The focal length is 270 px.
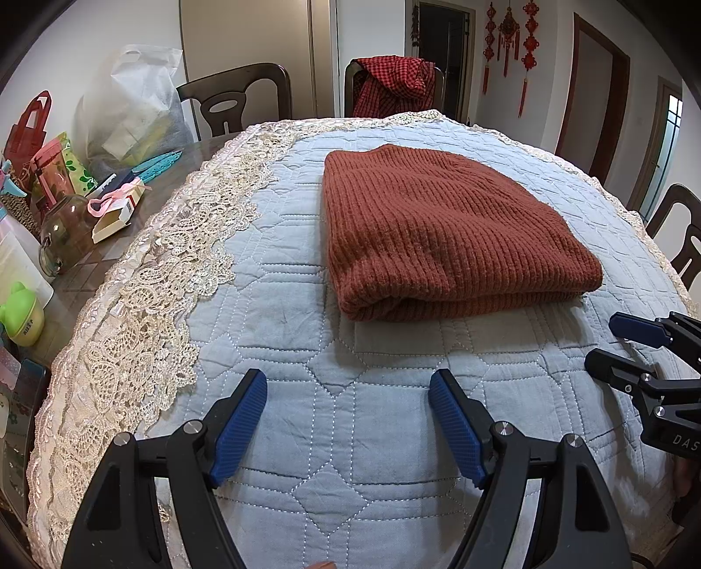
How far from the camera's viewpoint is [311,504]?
0.272 feet

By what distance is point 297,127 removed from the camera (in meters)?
0.46

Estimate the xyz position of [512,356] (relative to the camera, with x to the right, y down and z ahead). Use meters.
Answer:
(0.089, 0.030, 0.124)

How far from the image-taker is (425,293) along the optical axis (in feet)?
0.39

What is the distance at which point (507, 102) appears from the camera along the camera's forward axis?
71.59 inches

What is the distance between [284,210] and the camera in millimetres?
217

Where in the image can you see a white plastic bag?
(132, 105)

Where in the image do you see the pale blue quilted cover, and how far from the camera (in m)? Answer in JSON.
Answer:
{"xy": [307, 307], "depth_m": 0.148}

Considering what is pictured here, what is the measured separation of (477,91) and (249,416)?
3.76 meters

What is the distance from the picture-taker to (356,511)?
0.08 m

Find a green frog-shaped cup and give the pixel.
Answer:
(22, 313)

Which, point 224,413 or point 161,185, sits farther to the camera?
point 161,185

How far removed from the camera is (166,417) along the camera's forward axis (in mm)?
102

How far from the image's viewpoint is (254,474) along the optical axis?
3.54 inches

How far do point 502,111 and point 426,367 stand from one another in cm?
317.2

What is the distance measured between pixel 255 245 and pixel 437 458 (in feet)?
0.57

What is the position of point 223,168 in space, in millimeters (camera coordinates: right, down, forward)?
(-172, -186, 319)

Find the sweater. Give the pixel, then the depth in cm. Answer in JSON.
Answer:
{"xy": [438, 232], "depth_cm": 12.4}

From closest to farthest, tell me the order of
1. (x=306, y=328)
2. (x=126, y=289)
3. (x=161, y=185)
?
(x=306, y=328) < (x=126, y=289) < (x=161, y=185)

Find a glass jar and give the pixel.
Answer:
(66, 237)

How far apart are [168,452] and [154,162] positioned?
0.63 meters

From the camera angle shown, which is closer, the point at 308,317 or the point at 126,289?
the point at 308,317
